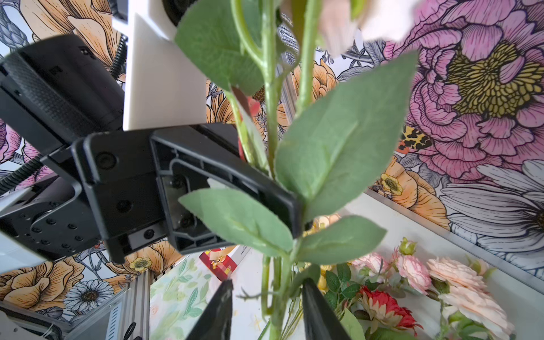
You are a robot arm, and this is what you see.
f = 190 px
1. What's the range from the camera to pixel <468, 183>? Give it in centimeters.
33.1
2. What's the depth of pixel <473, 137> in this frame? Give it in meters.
0.292
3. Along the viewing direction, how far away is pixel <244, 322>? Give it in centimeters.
43.4
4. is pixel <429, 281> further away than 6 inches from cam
Yes.
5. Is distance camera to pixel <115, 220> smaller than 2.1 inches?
No.
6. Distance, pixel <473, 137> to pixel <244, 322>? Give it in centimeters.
53.6
